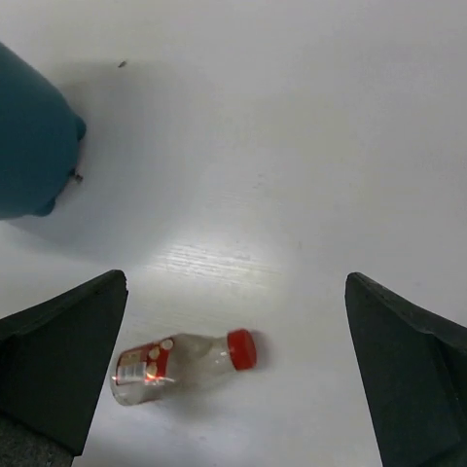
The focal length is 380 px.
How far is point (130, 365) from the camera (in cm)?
38.9
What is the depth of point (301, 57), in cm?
44.9
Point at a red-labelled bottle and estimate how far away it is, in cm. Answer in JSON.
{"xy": [178, 362], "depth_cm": 38.1}
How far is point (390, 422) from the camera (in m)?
0.102
